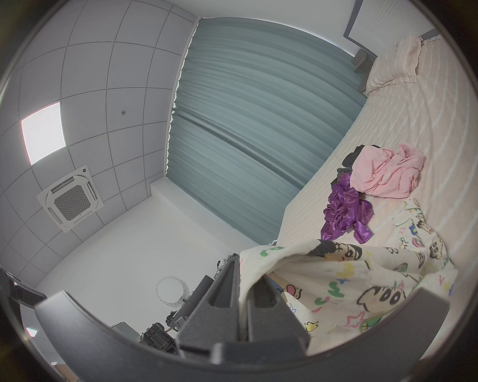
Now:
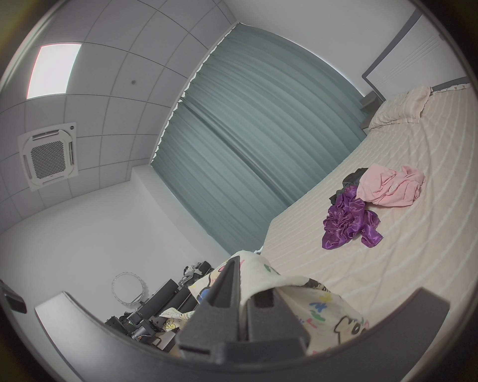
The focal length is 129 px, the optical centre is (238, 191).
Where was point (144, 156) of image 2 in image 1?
[157, 171]
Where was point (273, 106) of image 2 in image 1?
[262, 92]
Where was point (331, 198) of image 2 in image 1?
[332, 183]
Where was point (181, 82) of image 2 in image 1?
[167, 95]
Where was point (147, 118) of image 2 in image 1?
[149, 138]
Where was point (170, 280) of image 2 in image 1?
[206, 276]
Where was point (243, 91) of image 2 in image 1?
[228, 85]
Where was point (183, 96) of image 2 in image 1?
[174, 107]
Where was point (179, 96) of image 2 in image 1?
[170, 108]
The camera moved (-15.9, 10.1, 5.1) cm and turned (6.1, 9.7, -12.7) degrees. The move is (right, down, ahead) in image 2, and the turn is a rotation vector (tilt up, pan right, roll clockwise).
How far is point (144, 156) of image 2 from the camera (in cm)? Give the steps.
Match in image 1: (157, 171)
Lens distortion: too large to triangulate
Depth by eye ≈ 228.2 cm
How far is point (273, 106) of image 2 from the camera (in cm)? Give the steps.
Match in image 1: (262, 92)
Lens distortion: too large to triangulate
Depth by eye ≈ 142.0 cm
